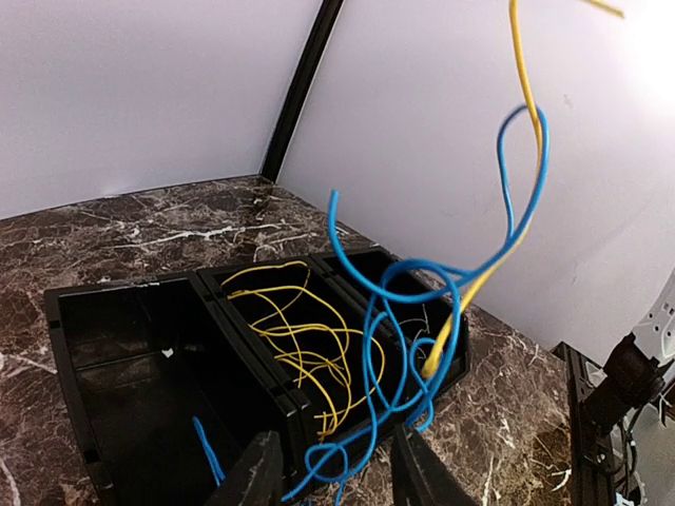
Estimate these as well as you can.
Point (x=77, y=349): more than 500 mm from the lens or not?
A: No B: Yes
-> A
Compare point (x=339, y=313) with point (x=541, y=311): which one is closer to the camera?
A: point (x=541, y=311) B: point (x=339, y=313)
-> B
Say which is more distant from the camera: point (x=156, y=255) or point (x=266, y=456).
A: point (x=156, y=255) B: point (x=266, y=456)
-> A
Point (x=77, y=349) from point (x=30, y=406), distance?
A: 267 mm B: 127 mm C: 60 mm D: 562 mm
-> C
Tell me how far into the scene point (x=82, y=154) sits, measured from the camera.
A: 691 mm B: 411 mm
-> B
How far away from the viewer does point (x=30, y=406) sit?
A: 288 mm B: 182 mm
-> B
